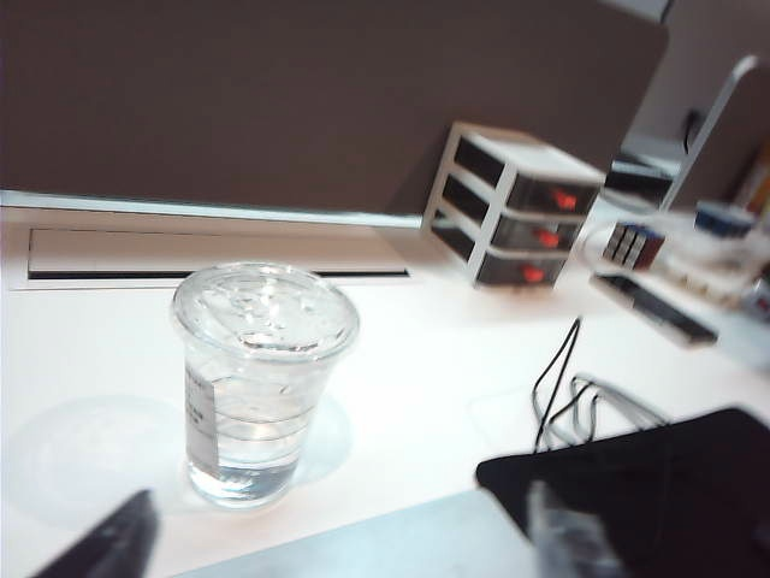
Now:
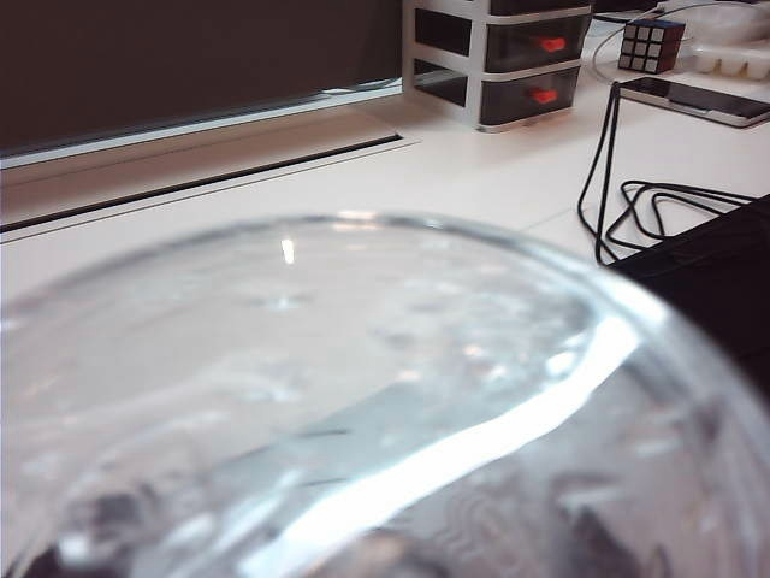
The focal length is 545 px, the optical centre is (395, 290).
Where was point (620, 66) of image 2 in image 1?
[604, 255]
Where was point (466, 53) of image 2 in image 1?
[478, 225]
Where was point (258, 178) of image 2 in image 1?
hidden
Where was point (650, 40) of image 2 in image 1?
[633, 244]
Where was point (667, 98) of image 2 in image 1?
[633, 298]
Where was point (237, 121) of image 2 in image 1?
[278, 217]
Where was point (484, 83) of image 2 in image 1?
[487, 253]
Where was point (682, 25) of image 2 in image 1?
[662, 240]
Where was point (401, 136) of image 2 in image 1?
[409, 273]
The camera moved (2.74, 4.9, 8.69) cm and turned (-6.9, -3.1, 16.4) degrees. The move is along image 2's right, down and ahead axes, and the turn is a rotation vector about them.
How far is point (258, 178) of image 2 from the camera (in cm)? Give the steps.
Same point in image 1: hidden, so can't triangulate
Depth by eye ~ 46.1 cm
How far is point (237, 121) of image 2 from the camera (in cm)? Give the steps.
Same point in image 1: (278, 217)
Lens distortion: small
With the camera's turn undone = (278, 217) rotated by (6.9, 3.1, -16.4) degrees = (281, 183)
Parallax in y = 183 - 121 = 62 px
Pixels from centre = 183 - 290 = -107 px
Depth = (focal length * move down - pixels from centre * move ahead) / parallax = (545 * 4.9 - (-107) * 8.69) / 62 = (2670.5 - (-929.83)) / 62 = 3600.33 / 62 = 58.1 cm
